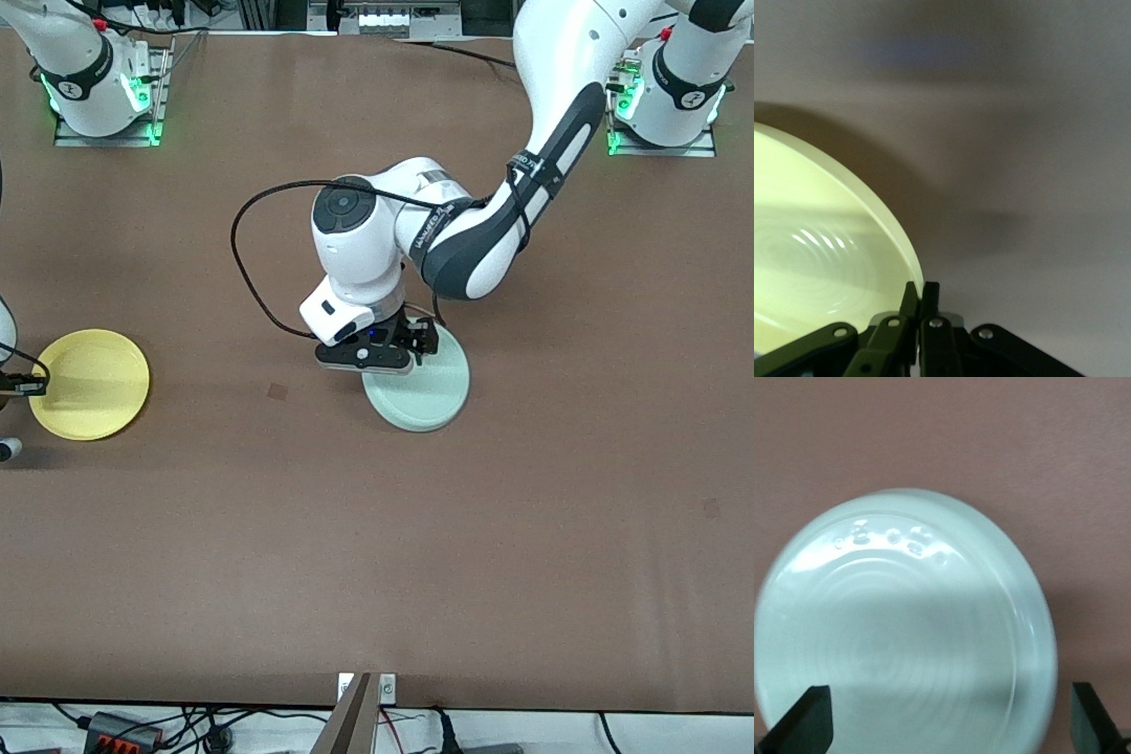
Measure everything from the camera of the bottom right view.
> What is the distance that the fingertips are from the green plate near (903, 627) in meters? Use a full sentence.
Right now, the green plate near (903, 627) is 0.064 m from the gripper tips.
